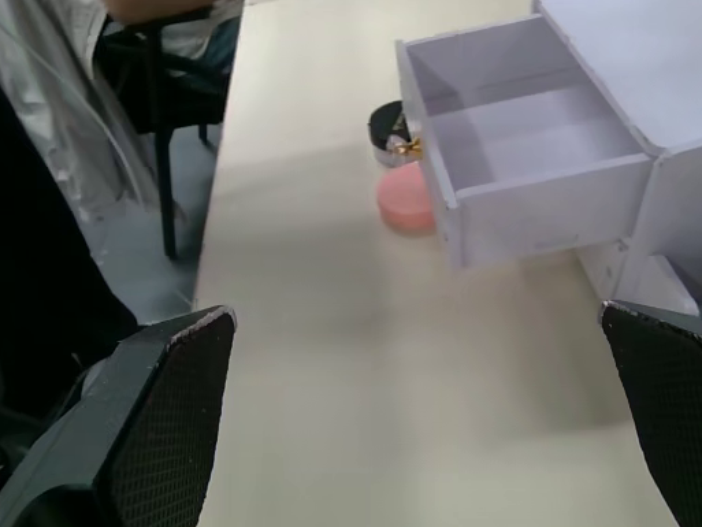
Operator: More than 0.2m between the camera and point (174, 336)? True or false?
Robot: False
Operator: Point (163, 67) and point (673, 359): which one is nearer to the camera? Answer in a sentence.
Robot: In this photo, of point (163, 67) and point (673, 359), the one closer to the camera is point (673, 359).
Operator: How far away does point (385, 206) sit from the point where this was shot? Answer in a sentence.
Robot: Point (385, 206) has a depth from the camera of 0.382m.
